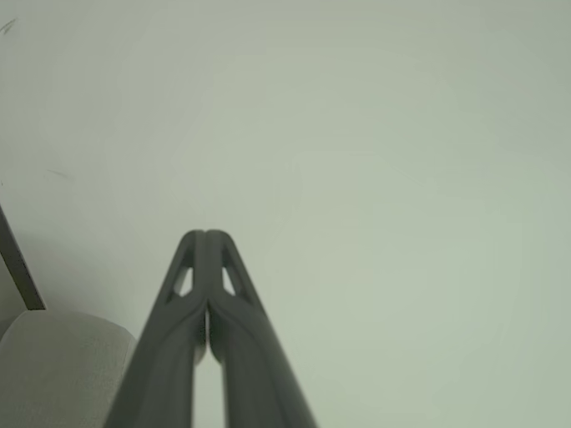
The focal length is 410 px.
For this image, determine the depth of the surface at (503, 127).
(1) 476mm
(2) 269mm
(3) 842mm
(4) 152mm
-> (1)
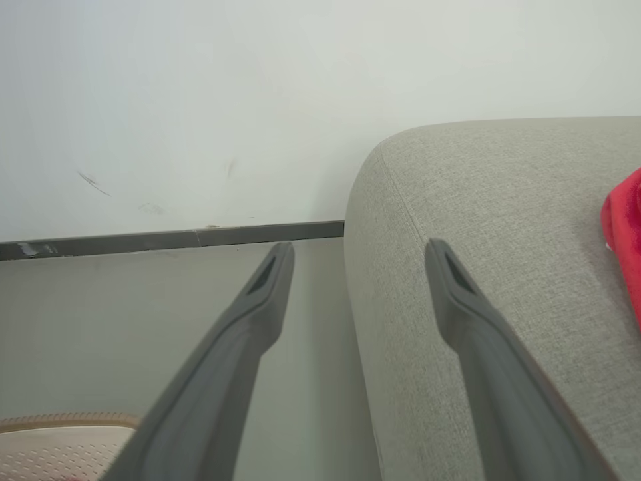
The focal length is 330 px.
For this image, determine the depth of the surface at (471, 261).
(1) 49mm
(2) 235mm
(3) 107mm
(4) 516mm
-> (2)
